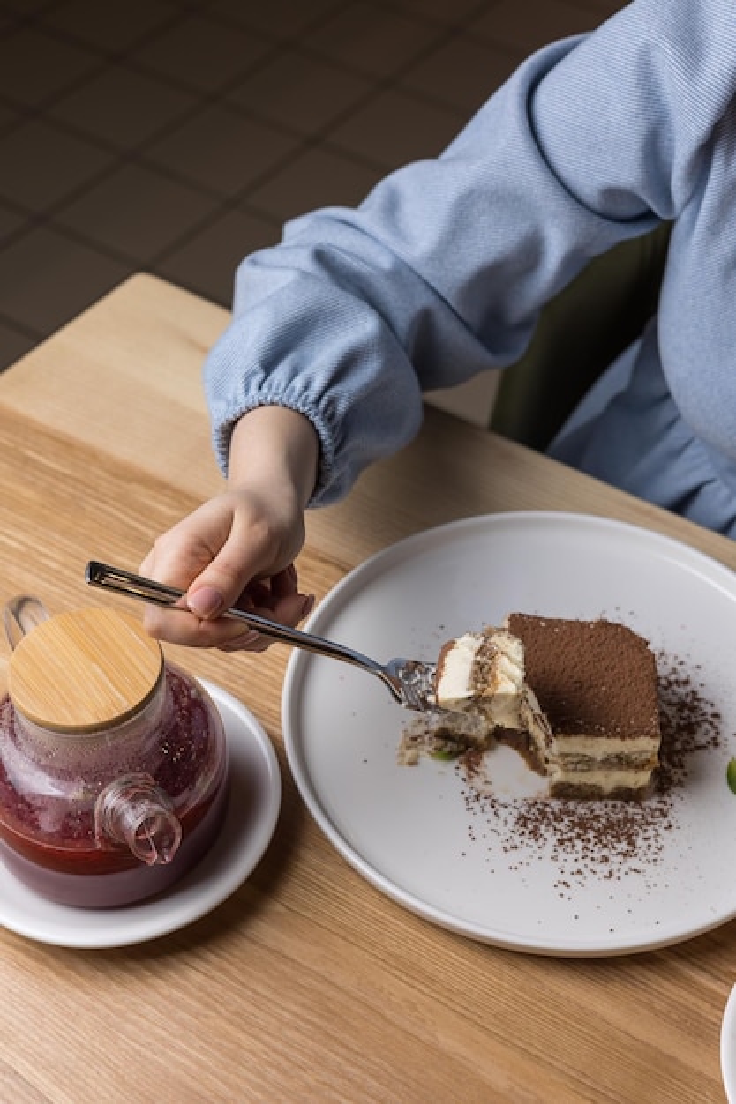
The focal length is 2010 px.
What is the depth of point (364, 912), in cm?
98.8
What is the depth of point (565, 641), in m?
1.059
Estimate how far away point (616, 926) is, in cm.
97.5
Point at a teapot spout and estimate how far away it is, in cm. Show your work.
Pixel: (138, 819)
Edges: (106, 785), (173, 856)
Size in the image = sqrt((173 - 106)^2 + (856 - 785)^2) = 98 px
Physical size ≈ 4.5 cm
Distance from the camera = focal length * physical size / size in the image = 2010 * 4.5 / 98 = 92.3 cm
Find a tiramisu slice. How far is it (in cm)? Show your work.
Pixel: (592, 706)
Edges: (563, 619), (623, 799)
Size in the image = sqrt((623 - 563)^2 + (799 - 619)^2) = 190 px
Physical size ≈ 9.8 cm
Distance from the camera = focal length * physical size / size in the image = 2010 * 9.8 / 190 = 103.7 cm
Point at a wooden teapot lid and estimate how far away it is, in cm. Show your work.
Pixel: (83, 671)
Edges: (9, 688), (161, 653)
Size in the image = sqrt((161 - 9)^2 + (688 - 653)^2) = 156 px
Physical size ≈ 7.2 cm
Distance from the camera = focal length * physical size / size in the image = 2010 * 7.2 / 156 = 92.8 cm
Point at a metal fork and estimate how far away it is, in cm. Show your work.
Pixel: (392, 672)
Edges: (89, 566), (431, 690)
Size in the image = sqrt((431 - 89)^2 + (690 - 566)^2) = 364 px
Physical size ≈ 19.1 cm
Distance from the camera = focal length * physical size / size in the image = 2010 * 19.1 / 364 = 105.5 cm
